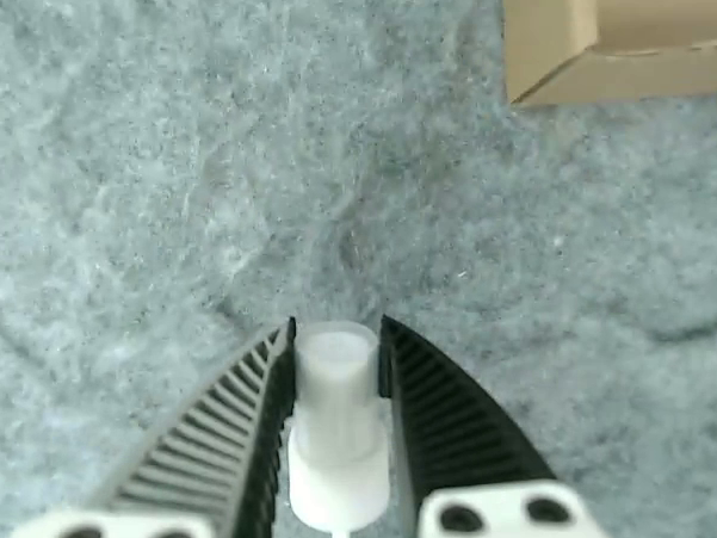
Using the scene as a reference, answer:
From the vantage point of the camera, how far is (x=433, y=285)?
164 mm

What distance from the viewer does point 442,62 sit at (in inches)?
6.24

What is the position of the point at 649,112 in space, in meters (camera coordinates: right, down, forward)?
(0.085, -0.046, 0.158)

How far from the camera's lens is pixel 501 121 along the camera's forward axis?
159mm

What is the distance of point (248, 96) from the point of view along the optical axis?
0.161 m

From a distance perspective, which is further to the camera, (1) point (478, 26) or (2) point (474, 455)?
(1) point (478, 26)

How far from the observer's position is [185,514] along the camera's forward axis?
7.7 cm

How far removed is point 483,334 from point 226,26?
119 millimetres

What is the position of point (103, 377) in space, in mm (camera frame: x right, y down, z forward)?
(-79, 34, 168)

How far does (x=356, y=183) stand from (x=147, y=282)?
0.071 meters

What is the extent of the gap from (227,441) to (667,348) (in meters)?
0.136

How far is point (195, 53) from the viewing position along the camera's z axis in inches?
6.32

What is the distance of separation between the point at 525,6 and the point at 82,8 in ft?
0.411

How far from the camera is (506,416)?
97 mm

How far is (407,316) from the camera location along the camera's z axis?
0.541ft

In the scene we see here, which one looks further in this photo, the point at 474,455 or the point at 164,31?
the point at 164,31

